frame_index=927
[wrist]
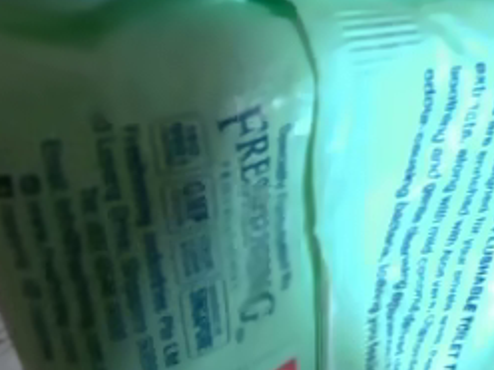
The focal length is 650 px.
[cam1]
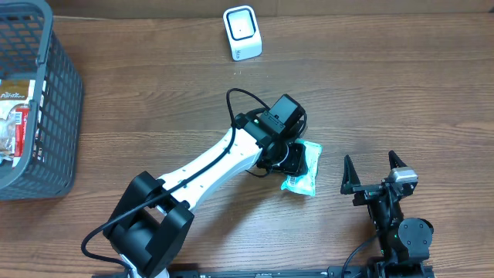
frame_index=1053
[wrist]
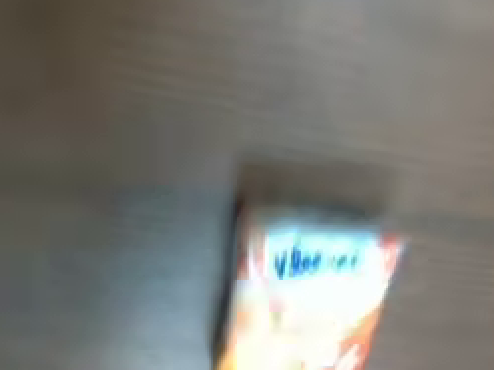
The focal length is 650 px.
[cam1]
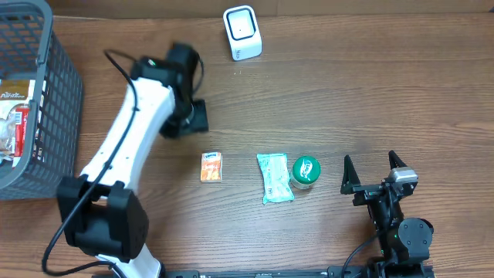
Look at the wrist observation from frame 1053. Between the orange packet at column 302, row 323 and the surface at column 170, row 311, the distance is 5.4 cm.
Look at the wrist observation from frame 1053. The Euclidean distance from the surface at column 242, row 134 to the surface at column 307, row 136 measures 2.3 cm.
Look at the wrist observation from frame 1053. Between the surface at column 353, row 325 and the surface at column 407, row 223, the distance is 4.4 cm.
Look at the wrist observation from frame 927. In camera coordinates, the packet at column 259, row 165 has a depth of 5.9 cm.
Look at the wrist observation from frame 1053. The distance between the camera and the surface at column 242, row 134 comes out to 22.3 cm.
